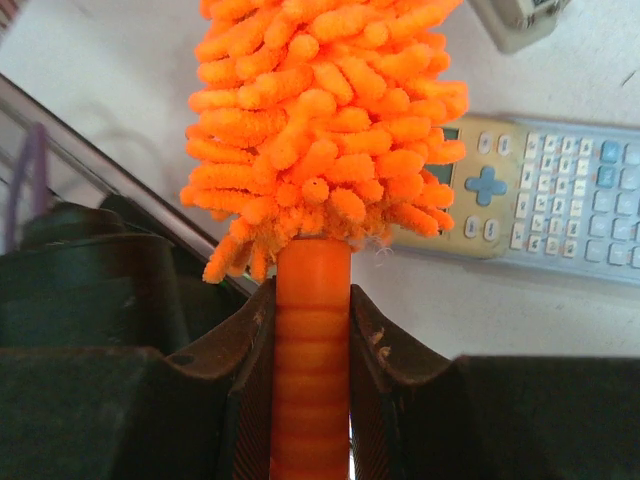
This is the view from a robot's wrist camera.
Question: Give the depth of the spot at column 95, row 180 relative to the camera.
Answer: 0.276 meters

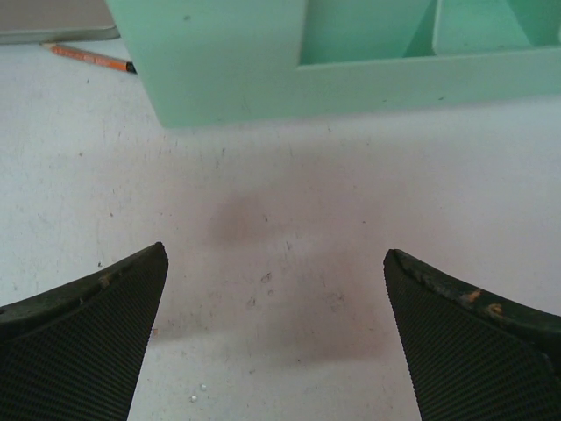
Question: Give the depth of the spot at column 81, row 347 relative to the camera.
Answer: 0.087 meters

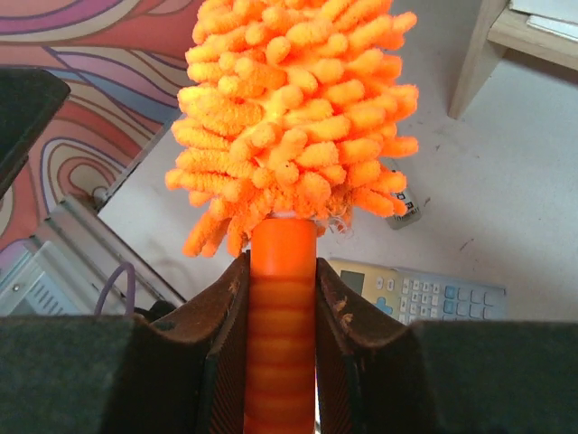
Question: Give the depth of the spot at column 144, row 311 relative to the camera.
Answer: 0.385 meters

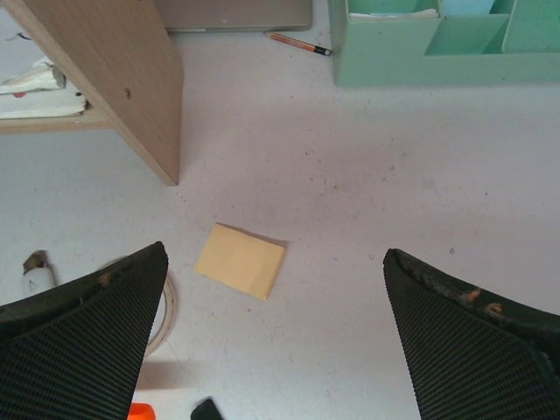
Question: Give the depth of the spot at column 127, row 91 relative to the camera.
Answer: 0.254 meters

